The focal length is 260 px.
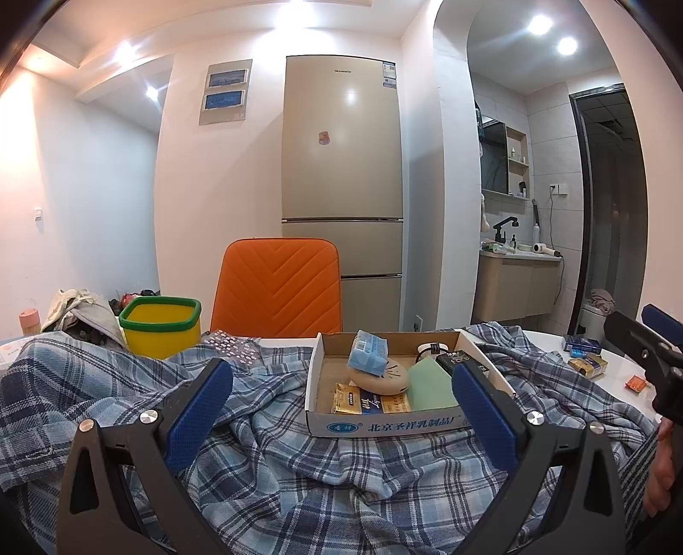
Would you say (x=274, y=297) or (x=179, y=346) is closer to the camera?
(x=179, y=346)

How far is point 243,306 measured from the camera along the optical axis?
0.692 metres

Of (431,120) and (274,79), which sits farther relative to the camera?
(274,79)

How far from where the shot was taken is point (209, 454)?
18.8 centimetres

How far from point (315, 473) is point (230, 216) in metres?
1.552

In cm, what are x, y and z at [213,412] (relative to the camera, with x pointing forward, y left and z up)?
(8.4, 4.9, -4.9)

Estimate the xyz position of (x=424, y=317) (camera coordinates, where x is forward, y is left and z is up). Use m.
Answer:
(1.452, -0.488, -0.187)

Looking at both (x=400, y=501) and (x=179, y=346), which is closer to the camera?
(x=400, y=501)

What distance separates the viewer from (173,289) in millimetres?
1517

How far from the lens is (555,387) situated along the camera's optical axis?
0.857ft

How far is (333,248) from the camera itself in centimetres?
67.1

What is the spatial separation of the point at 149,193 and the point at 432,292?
338.0 centimetres

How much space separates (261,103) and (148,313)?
1.531 m

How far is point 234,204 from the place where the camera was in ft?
4.767

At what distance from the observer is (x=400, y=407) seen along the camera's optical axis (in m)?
0.263

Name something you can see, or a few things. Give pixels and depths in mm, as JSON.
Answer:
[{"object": "orange chair", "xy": [278, 286], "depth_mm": 683}, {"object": "crumpled blue plaid shirt", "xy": [299, 470], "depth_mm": 186}, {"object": "fridge", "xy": [342, 171], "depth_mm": 1015}, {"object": "green card", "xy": [431, 387], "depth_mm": 292}, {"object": "shallow cardboard box", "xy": [384, 423], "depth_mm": 237}, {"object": "blue tissue pack", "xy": [367, 352], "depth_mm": 286}]

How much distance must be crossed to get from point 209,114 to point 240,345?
5.337 ft

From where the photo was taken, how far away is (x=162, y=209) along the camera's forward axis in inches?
54.24
